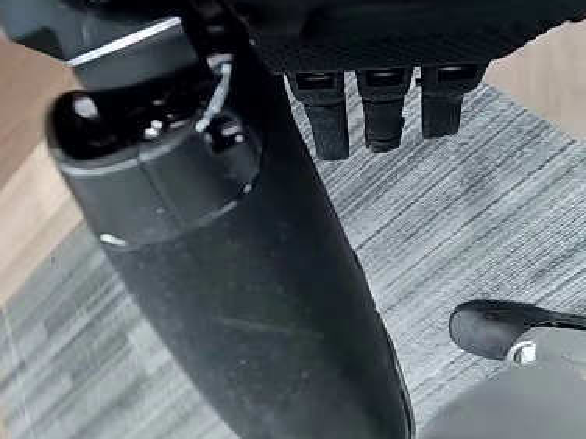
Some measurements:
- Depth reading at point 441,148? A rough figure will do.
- approximately 22 inches
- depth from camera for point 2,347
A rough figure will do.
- approximately 34 inches
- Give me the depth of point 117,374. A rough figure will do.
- approximately 30 inches
